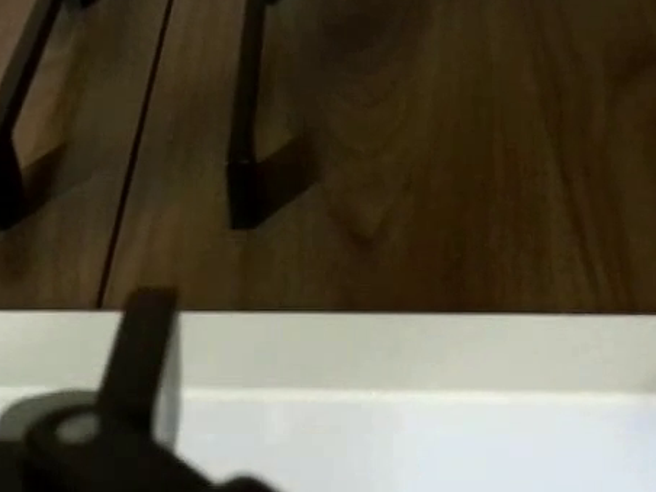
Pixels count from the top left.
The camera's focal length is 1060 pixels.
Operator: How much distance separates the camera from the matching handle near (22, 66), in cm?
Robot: About 46.2 cm.
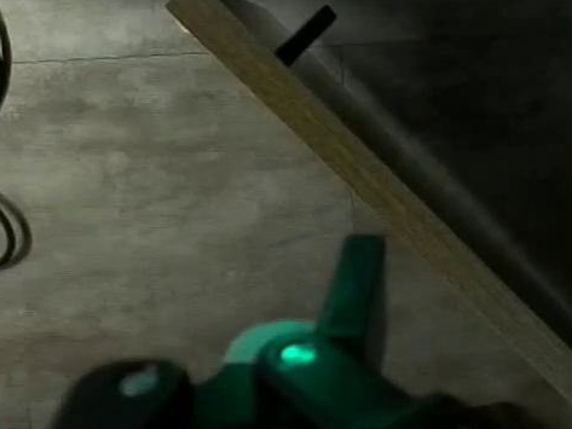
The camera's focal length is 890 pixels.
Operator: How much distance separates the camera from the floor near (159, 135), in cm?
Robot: About 123.0 cm.
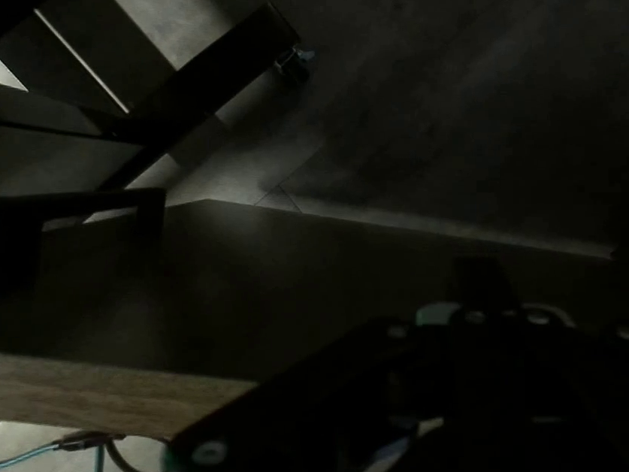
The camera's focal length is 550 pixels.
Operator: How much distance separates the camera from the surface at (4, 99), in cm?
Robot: About 45.0 cm.
